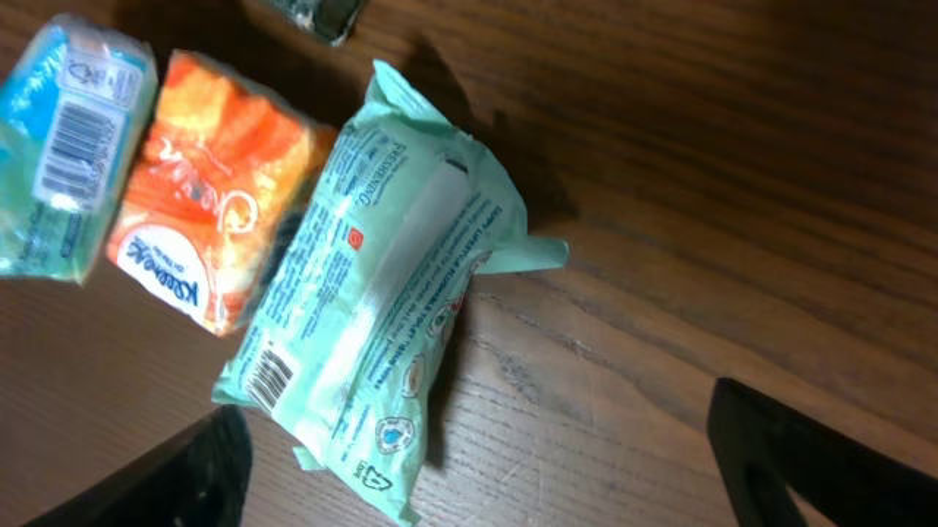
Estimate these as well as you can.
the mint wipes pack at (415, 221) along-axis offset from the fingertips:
4.6cm
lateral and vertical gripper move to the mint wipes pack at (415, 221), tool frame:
1.3cm left, 2.8cm up
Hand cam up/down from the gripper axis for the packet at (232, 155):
up
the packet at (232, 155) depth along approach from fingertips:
6.5cm
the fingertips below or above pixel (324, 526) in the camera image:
above
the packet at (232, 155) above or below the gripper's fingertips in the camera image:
above
